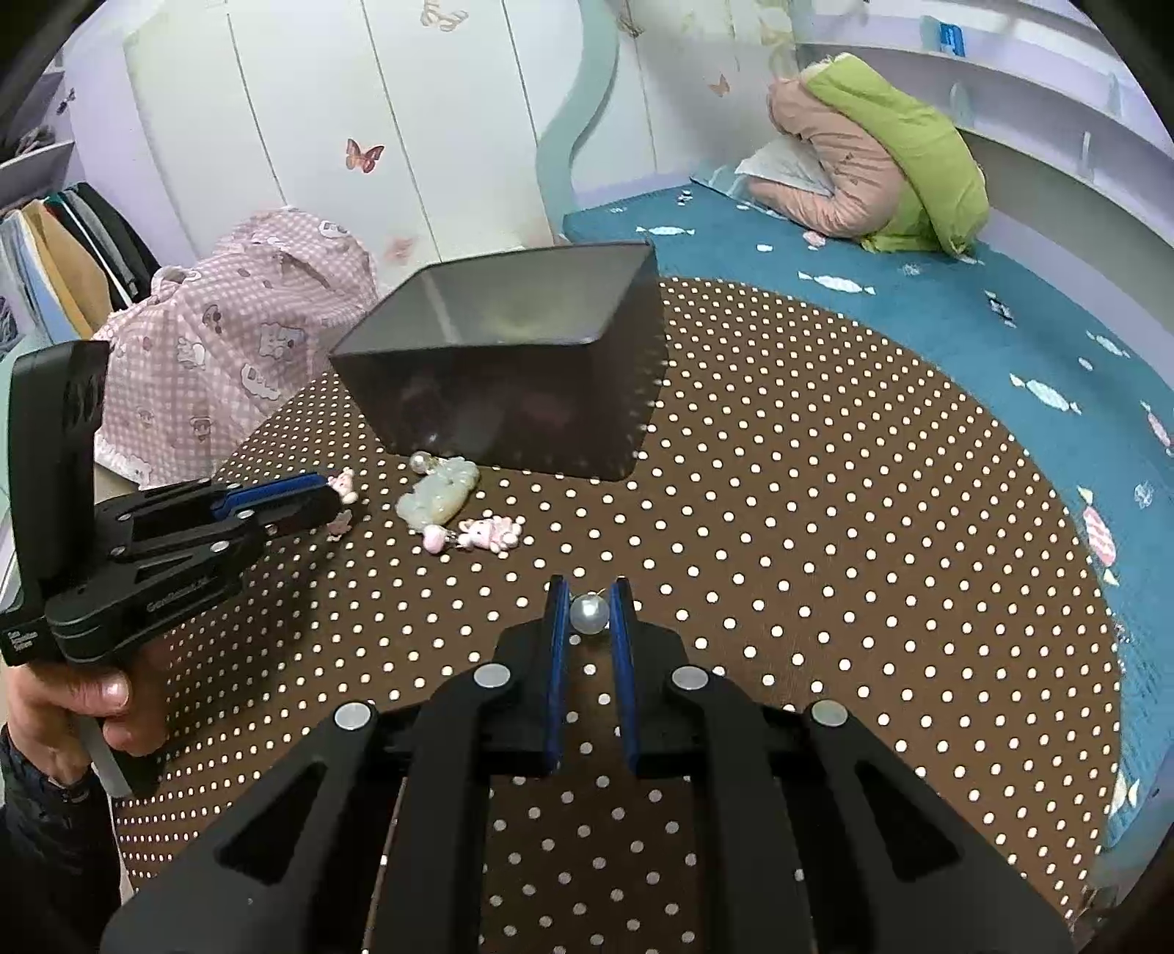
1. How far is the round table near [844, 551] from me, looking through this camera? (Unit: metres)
The distance between the lens and the round table near [844, 551] is 0.145 metres.
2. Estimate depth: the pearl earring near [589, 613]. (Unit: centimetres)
The camera sees the pearl earring near [589, 613] at a depth of 12.6 centimetres.
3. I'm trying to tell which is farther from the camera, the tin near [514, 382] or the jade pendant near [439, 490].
Between the tin near [514, 382] and the jade pendant near [439, 490], the greater distance from the camera belongs to the jade pendant.
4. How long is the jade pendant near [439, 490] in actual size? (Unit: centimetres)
From one end to the other, the jade pendant near [439, 490] is roughly 4.1 centimetres.
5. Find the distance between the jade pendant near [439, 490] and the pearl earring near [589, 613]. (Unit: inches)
Measured point to point, the jade pendant near [439, 490] and the pearl earring near [589, 613] are 4.1 inches apart.
